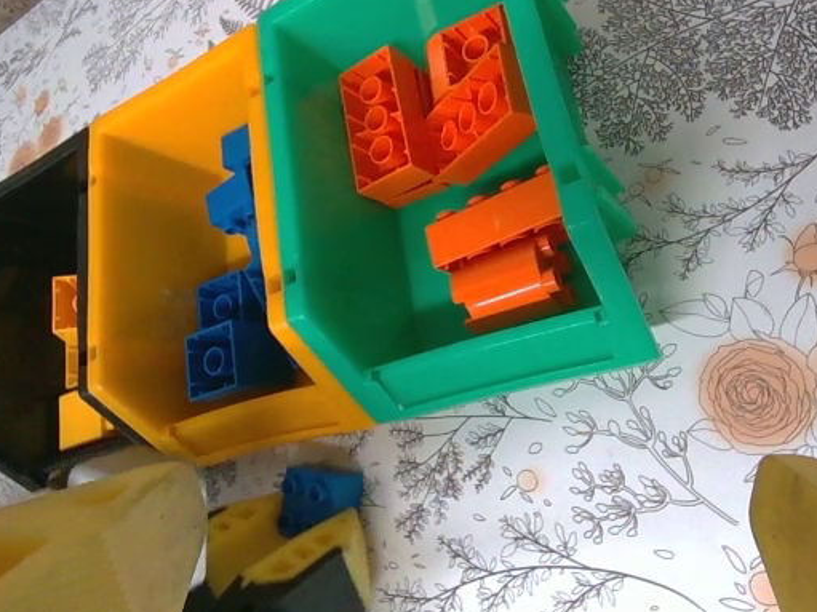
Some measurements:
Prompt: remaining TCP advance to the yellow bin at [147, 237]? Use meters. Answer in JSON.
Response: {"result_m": 0.226}

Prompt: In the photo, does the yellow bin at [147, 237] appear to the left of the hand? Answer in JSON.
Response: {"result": true}

